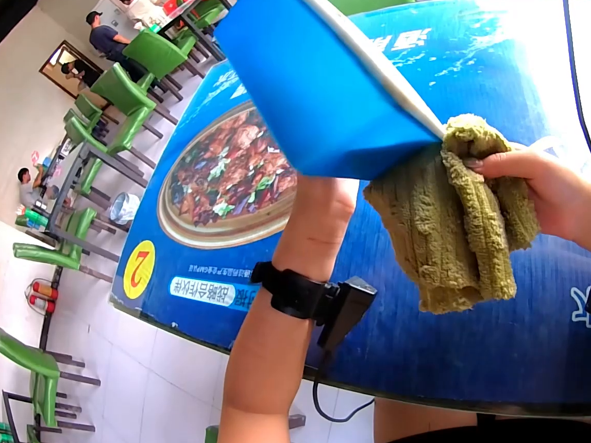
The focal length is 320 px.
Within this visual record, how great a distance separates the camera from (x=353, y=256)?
345mm

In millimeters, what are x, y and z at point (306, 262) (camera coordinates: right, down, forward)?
(9, 35, 270)

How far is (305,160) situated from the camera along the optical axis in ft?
0.552

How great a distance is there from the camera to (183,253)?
52.3cm

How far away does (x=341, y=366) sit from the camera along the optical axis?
0.983 feet

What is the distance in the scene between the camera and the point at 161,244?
0.576 m

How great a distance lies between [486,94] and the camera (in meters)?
0.347

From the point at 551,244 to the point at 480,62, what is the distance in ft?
0.998

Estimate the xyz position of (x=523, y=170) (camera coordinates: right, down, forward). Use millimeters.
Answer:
(149, -39, 170)

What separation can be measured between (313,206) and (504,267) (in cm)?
15.5

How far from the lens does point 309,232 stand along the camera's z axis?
0.866 feet

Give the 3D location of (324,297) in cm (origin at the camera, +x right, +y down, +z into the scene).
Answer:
(2.6, 6.9, 28.5)

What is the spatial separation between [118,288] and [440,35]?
808 mm

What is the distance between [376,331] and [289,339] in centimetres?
9.0

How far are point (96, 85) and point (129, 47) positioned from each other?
0.432 meters

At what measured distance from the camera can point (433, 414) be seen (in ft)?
1.275

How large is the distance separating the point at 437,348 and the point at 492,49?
1.471 feet

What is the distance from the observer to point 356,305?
27.5 cm
